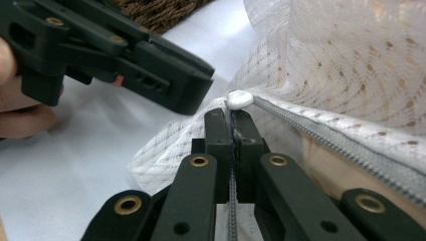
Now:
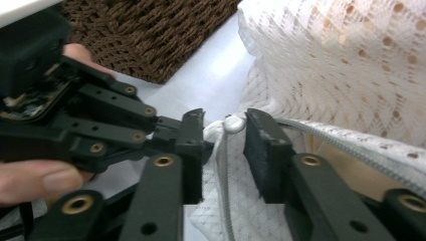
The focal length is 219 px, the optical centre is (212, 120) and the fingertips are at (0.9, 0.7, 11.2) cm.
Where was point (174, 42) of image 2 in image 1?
[162, 2]
